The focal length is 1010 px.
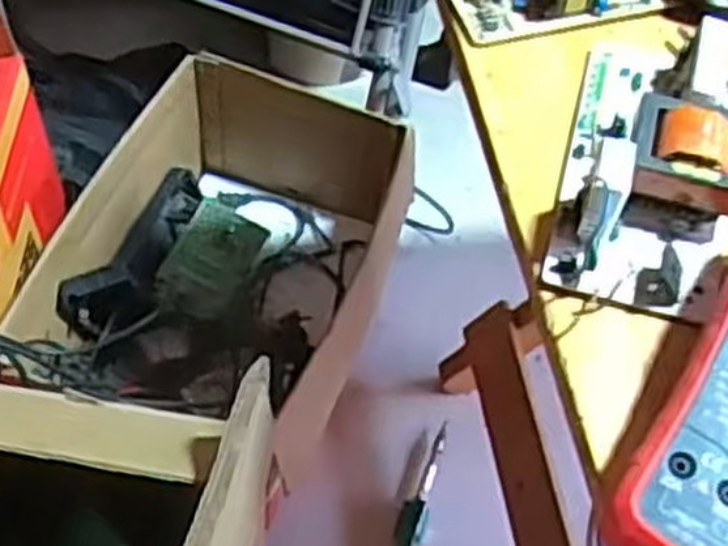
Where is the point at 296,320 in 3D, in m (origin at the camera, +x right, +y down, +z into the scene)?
(-0.068, 0.048, 1.016)

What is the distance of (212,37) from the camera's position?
47.92 inches

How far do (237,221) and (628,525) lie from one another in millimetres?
742

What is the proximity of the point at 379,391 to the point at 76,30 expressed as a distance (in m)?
0.580

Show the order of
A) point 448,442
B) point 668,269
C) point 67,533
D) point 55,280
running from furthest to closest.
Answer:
point 448,442
point 55,280
point 67,533
point 668,269

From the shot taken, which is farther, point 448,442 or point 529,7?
point 448,442

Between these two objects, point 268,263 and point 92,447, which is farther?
point 268,263

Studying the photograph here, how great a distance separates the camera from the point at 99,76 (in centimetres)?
126.2

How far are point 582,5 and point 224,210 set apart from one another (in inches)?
22.68

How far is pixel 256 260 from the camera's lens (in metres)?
1.039

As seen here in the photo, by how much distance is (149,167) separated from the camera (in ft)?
3.327

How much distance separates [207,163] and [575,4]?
66.1cm

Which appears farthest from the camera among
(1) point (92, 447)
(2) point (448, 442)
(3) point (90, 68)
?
(3) point (90, 68)

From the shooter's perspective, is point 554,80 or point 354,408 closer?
point 554,80

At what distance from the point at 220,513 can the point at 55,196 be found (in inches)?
21.38

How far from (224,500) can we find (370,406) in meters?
0.477

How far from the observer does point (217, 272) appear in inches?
40.27

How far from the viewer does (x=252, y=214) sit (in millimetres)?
1094

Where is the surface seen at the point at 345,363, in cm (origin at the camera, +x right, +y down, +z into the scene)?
(-1.6, 8.1, 90.6)

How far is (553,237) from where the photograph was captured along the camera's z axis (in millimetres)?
470

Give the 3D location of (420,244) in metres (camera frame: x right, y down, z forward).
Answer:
(0.065, -0.032, 1.169)

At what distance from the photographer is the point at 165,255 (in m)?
1.060

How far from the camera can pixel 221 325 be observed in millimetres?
995
